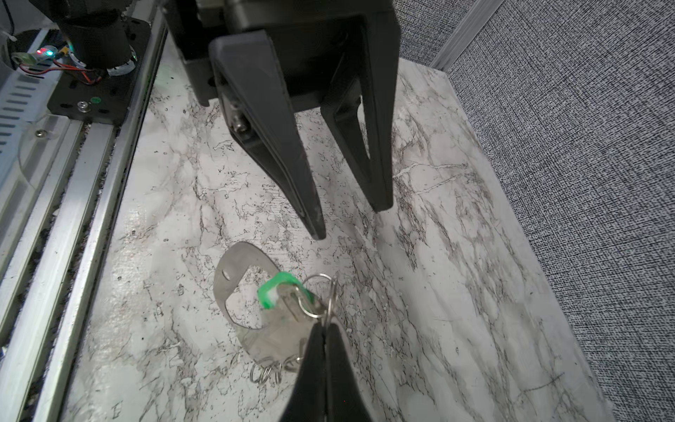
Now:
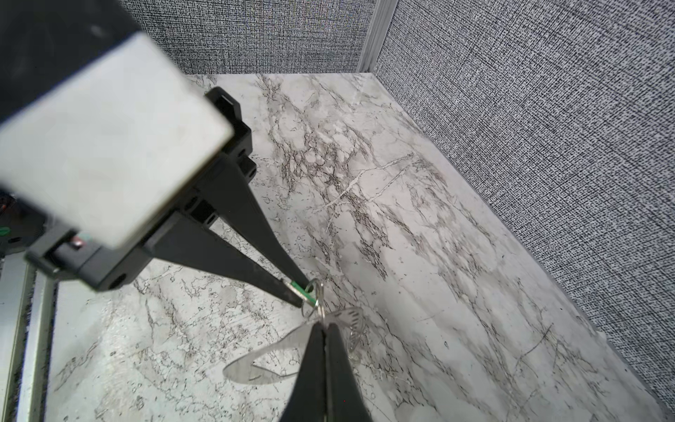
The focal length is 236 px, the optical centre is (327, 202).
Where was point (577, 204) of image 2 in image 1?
[629, 269]
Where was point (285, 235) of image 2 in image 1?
[332, 195]
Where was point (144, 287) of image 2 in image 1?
[201, 194]
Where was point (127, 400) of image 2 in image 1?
[171, 283]
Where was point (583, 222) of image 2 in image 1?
[629, 289]
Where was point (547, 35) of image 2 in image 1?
[662, 85]
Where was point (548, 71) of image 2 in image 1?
[648, 124]
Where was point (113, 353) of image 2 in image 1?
[166, 240]
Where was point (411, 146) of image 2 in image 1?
[468, 157]
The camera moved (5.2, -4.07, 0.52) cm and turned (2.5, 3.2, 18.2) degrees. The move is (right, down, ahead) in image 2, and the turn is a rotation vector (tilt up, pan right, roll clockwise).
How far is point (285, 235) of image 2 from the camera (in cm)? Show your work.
In image 1: (332, 195)
Lens distortion: small
Corrected for the turn = (332, 195) rotated by (-2.5, -3.2, -18.2) degrees = (318, 206)
Shift in x = 318 − 285 = 33 px
Pixels from centre = 318 − 327 = -9 px
Depth = (focal length × move right − pixels from centre × move ahead) / shift = (236 × 5.2 − (-9) × 0.52) / 33 = (1227.2 − (-4.68)) / 33 = 1231.88 / 33 = 37.3 cm
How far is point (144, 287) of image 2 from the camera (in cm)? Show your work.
In image 1: (201, 194)
Lens distortion: small
Corrected for the turn = (201, 194) rotated by (-2.5, -3.2, -18.2) degrees = (189, 247)
Shift in x = 189 − 144 = 45 px
Pixels from centre = 189 − 327 = -138 px
Depth = (focal length × move right − pixels from centre × move ahead) / shift = (236 × 5.2 − (-138) × 0.52) / 45 = (1227.2 − (-71.76)) / 45 = 1298.96 / 45 = 28.9 cm
